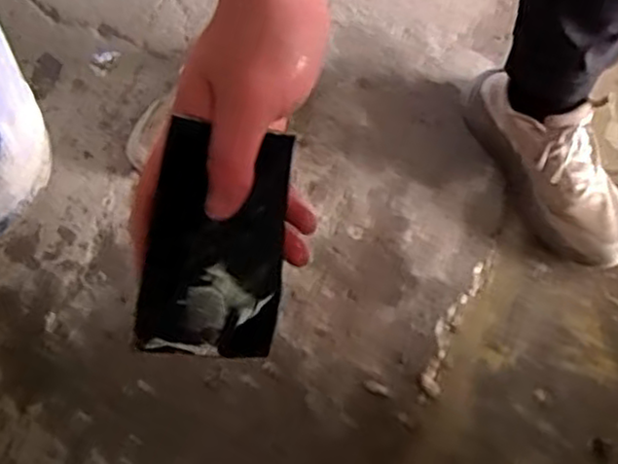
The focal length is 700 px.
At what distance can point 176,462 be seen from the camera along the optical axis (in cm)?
80.0

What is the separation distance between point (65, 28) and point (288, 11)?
0.821 meters

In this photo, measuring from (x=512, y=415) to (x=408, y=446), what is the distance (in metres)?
0.126

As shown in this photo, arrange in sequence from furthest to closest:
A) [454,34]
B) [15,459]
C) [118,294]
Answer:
[454,34]
[118,294]
[15,459]

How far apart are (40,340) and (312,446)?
340 mm

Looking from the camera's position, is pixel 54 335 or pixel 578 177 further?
pixel 578 177

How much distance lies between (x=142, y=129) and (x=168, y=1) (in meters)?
0.278

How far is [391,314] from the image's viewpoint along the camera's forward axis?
0.906 m

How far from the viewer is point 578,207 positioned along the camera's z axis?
3.031 feet

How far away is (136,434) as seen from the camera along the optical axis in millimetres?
803

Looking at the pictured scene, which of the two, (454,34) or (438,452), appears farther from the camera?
(454,34)

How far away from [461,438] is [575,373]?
0.160 m

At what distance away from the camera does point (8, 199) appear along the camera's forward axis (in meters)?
0.813

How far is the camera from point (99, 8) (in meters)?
1.037

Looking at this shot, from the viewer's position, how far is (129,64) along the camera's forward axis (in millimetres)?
992

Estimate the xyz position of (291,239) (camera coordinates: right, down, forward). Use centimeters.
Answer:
(-1.1, 0.3, 36.5)

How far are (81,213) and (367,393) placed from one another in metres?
0.417

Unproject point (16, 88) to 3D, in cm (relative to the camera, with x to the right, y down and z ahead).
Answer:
(-34.2, -16.8, 75.5)

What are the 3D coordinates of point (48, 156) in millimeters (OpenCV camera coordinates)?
(-356, -103, 898)

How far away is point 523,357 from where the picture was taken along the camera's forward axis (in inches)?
35.63

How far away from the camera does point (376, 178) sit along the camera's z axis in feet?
3.226

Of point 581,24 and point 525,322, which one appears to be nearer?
point 581,24

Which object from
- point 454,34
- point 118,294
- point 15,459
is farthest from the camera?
point 454,34
